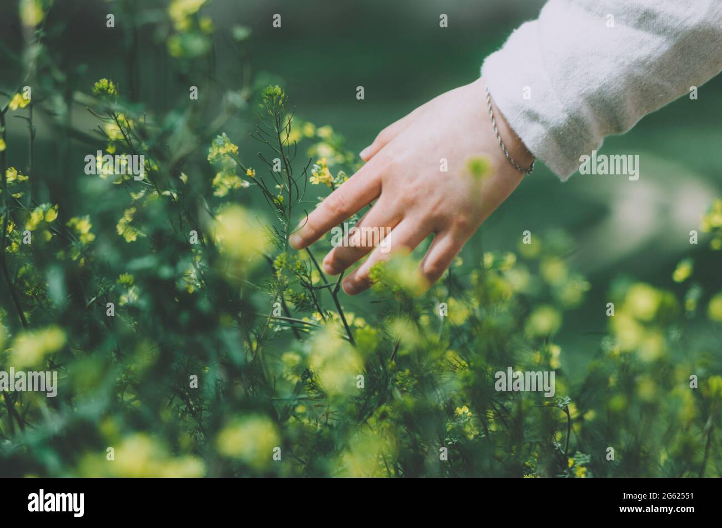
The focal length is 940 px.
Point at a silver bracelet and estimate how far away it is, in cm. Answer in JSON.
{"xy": [502, 142], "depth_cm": 58.5}
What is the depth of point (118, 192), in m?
0.634
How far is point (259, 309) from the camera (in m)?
0.638
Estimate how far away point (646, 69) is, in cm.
55.9
